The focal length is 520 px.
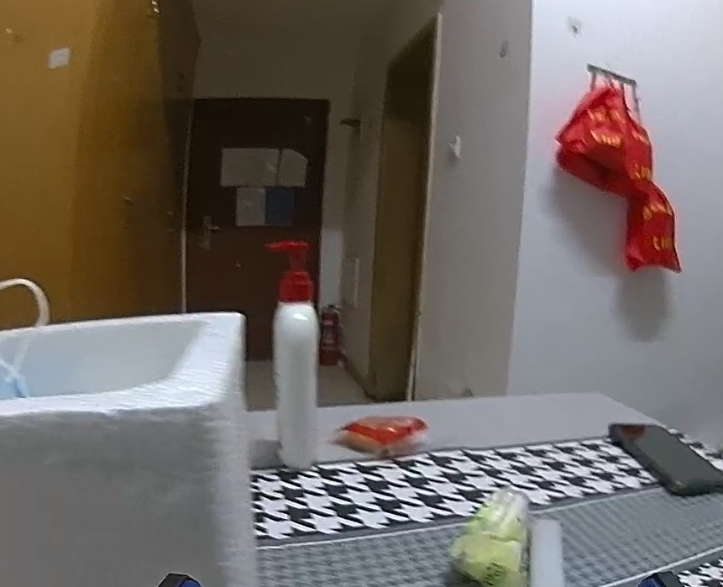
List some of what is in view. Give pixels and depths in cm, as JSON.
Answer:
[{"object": "dark phone", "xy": [672, 459], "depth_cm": 44.2}, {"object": "small red packet", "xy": [385, 432], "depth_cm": 48.8}, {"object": "white foam stick", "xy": [547, 572], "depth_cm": 27.2}, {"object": "white pump bottle", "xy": [295, 378], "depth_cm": 43.8}, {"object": "white foam box", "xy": [44, 513], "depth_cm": 11.7}]

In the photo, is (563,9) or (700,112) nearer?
(563,9)

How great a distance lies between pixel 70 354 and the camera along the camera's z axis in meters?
0.267

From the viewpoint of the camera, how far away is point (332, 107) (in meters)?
3.938

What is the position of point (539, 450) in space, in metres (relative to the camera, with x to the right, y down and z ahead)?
(0.185, 0.159, 0.496)

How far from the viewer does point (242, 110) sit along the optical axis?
12.468 feet

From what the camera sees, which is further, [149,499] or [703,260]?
[703,260]

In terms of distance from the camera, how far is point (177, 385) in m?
0.142

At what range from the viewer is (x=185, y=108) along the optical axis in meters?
3.404

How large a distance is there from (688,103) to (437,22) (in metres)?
1.157

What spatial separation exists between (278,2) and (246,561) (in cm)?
368.1

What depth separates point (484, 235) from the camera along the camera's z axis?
171.6 cm

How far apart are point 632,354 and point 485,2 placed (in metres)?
1.428

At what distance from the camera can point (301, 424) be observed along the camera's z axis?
1.454 feet

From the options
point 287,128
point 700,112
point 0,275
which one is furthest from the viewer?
point 287,128

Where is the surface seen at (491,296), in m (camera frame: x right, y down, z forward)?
(0.417, 0.004, 1.643)

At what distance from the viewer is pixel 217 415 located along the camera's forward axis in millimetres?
130

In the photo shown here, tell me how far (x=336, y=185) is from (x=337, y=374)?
1.485 m
